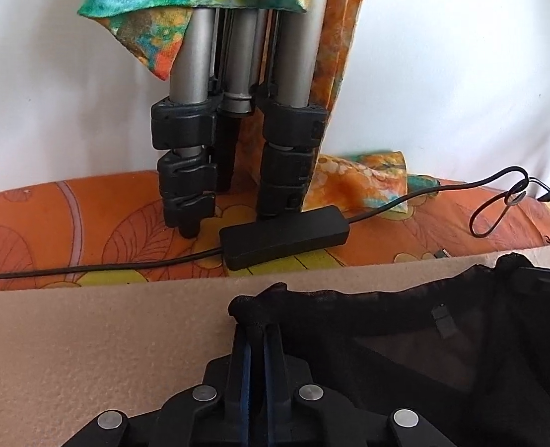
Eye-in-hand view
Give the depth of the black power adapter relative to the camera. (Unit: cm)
16.0 cm
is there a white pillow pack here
No
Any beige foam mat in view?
Yes
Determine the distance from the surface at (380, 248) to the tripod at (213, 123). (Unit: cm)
11.9 cm
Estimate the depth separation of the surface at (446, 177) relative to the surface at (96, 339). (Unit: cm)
15.1 cm
